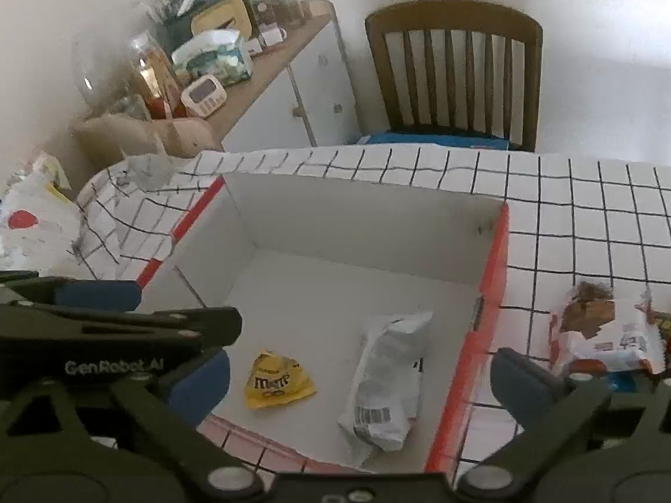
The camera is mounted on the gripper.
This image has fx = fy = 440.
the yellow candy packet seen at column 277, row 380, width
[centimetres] roughly 5.3 cm
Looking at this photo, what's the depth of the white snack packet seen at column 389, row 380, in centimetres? roughly 31.6 cm
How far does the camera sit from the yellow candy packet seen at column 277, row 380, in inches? roughly 13.1 in
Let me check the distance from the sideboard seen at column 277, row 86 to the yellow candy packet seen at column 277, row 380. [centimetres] roughly 63.0 cm
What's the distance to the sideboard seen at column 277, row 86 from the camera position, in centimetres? roughly 79.3 cm
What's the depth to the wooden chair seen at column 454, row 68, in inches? roughly 39.8 in
